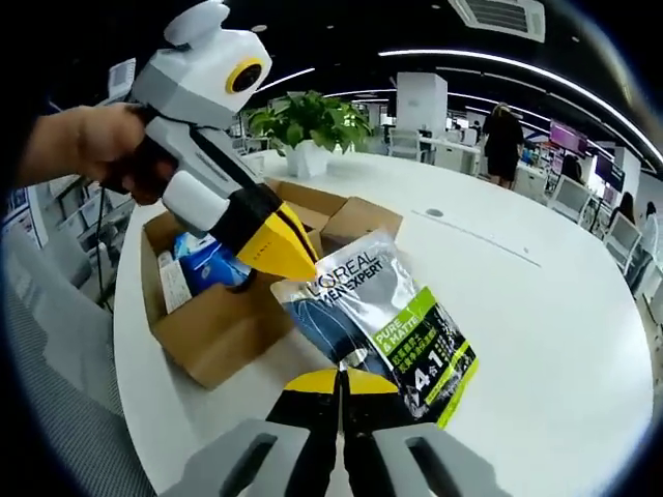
Query: Compared with the socket strip located at <435, 214>, is the open cardboard shoe box located at <224, 325> closer to the camera?
Result: yes
Query: Who is nearer to the camera, the potted plant located at <306, 119> or point <352, 175>?
Result: the potted plant located at <306, 119>
Query: Estimate the distance between the camera and point <161, 179>. (in metres)
Result: 0.078 m
